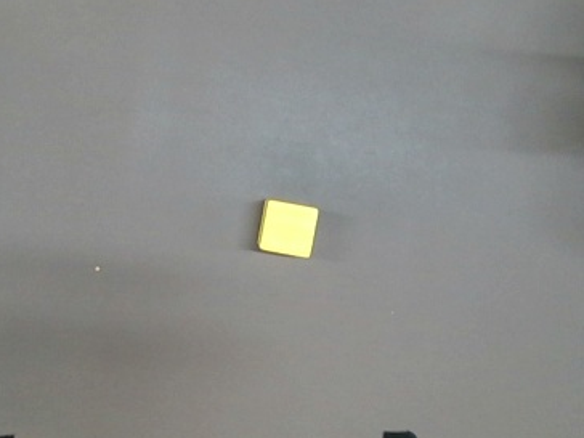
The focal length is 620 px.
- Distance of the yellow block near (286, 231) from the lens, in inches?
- Its depth is about 23.9 in.
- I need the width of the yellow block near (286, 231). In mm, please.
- Roughly 50 mm.
